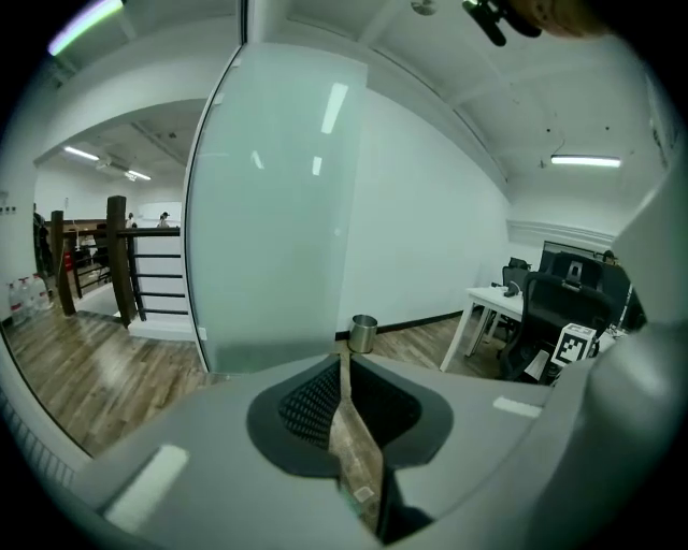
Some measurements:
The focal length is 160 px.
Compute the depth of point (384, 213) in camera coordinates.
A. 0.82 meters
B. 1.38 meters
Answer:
B
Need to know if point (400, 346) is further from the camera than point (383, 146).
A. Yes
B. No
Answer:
A
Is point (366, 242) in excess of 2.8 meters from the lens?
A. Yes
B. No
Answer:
B
